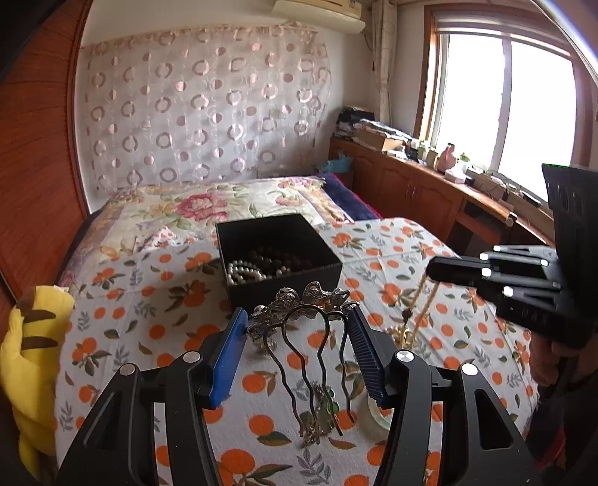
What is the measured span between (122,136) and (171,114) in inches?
19.18

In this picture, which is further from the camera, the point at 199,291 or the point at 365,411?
the point at 199,291

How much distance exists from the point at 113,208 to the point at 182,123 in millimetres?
1065

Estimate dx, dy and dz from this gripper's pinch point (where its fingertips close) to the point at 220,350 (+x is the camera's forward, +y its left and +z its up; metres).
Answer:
(-0.048, 0.031, -0.003)

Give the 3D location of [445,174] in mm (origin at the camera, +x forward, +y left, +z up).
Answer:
(1212, -958, 519)

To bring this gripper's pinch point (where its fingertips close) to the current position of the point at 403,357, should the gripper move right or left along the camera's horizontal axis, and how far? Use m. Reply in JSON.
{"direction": "right", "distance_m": 0.038}

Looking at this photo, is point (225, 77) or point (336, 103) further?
point (336, 103)

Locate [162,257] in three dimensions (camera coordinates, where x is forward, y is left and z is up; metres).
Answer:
(0.317, 0.214, -0.005)

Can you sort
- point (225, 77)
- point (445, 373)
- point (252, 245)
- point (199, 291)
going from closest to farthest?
1. point (445, 373)
2. point (199, 291)
3. point (252, 245)
4. point (225, 77)

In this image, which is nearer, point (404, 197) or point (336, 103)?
point (404, 197)

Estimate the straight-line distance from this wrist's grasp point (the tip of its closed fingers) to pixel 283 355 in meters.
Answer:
0.11

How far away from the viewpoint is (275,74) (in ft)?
5.14

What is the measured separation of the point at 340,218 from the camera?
3.519ft

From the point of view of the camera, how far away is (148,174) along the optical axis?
1.65m

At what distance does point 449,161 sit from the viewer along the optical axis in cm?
127.5

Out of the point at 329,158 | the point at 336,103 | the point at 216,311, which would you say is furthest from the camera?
the point at 329,158

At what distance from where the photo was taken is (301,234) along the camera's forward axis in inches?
13.37

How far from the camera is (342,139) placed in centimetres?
203.7

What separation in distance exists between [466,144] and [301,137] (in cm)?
150.9

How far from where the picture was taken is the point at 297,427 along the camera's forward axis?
0.16 meters

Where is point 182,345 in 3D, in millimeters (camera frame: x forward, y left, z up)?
(207, 123, -97)

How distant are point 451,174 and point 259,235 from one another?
1.41m

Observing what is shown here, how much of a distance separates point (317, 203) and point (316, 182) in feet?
1.08

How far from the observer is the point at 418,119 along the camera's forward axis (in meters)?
1.56

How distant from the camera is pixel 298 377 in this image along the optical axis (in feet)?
0.65

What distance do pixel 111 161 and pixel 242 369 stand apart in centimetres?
220.3

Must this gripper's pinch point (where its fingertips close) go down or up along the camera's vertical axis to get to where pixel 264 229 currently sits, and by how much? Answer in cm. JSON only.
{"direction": "up", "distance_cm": 7.0}
